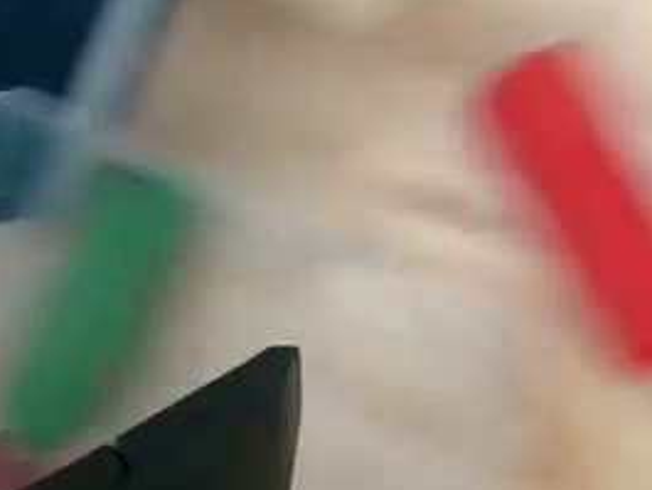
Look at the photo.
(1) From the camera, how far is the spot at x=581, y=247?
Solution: 26.3 cm
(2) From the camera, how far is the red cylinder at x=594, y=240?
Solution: 26.1 cm
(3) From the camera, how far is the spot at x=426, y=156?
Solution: 28.9 cm
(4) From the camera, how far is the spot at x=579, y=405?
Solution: 26.3 cm
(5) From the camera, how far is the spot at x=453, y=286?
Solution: 28.2 cm
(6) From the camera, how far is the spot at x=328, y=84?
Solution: 30.5 cm
